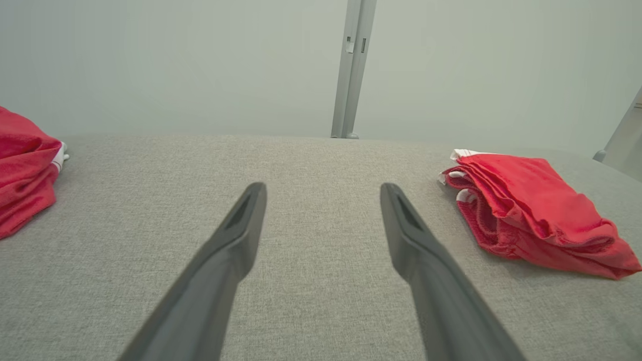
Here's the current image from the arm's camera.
> Has the spot at pixel (563,130) got more than 2000 mm of space between it and the camera?
(A) Yes (B) No
B
> How far away from the viewer does the spot at pixel (369,274) sit?
(A) 246 mm (B) 363 mm (C) 537 mm
A
> Distance of the spot at pixel (377,66) from the lens?
(A) 534 mm (B) 760 mm
B
> Range to the spot at pixel (59,252)?
(A) 1061 mm (B) 492 mm (C) 228 mm (D) 106 mm
C
